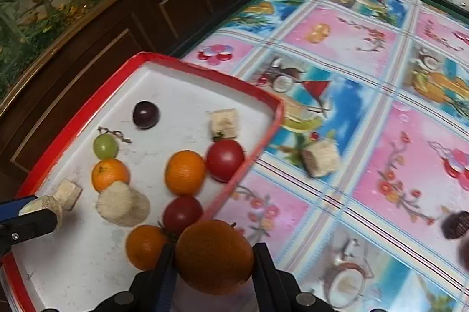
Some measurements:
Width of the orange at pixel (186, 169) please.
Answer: roughly 3.0 centimeters
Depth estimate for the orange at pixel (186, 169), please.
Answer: roughly 18.3 centimeters
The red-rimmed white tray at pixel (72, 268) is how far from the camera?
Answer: roughly 20.7 centimeters
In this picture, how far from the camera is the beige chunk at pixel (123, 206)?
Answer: roughly 19.0 centimeters
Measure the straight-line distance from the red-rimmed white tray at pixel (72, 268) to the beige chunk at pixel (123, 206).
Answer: roughly 9.0 centimeters
